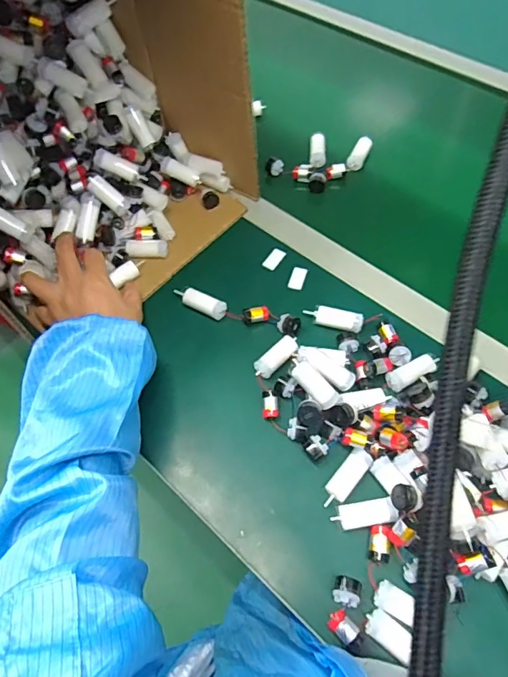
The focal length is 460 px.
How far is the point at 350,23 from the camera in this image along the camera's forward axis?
83.3 centimetres

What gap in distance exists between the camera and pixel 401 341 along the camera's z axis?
48.6 centimetres

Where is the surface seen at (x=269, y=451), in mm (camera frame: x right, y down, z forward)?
(15, 108, 442)

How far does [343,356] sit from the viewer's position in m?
0.47

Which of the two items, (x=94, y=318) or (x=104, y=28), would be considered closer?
(x=94, y=318)

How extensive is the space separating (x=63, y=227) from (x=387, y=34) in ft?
2.21

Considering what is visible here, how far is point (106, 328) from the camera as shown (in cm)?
42.7

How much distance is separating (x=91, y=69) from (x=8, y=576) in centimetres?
50.0

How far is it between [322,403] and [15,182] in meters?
0.40

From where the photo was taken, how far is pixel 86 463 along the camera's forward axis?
35.7 centimetres

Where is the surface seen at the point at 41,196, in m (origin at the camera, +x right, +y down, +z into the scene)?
(-0.246, -0.164, 0.536)

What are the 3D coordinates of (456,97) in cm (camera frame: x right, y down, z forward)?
(34.1, -40.6, 78.2)

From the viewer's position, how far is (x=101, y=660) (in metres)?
0.24

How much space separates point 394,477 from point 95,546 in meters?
0.25

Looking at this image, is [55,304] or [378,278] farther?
[378,278]

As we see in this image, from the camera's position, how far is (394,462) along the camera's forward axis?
417 millimetres

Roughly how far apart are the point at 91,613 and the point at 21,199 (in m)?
0.44

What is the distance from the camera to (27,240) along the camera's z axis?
19.55 inches

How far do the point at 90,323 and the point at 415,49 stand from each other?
0.74m

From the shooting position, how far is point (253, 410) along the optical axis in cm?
46.4

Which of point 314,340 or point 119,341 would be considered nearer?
point 119,341

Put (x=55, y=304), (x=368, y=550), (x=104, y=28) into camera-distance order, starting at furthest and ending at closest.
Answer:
1. (x=104, y=28)
2. (x=55, y=304)
3. (x=368, y=550)

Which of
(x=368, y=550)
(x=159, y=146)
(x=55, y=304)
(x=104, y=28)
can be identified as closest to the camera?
(x=368, y=550)
